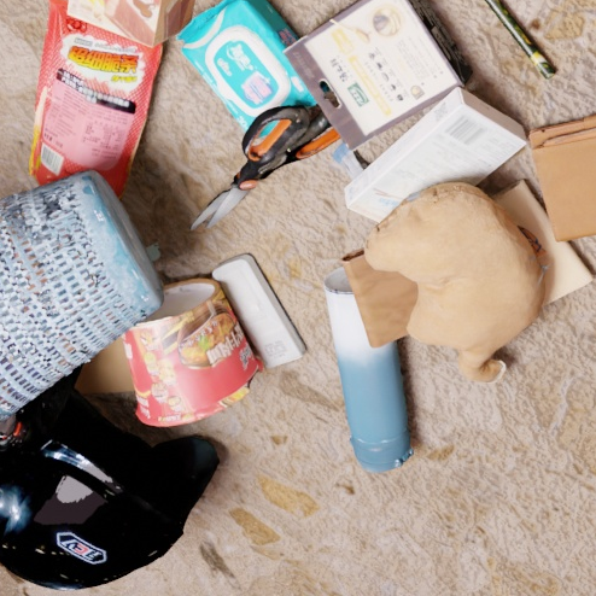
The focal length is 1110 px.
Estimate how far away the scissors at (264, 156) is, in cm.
108.3
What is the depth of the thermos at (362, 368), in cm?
112.1
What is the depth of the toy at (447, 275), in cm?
101.3
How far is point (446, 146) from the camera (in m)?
0.993
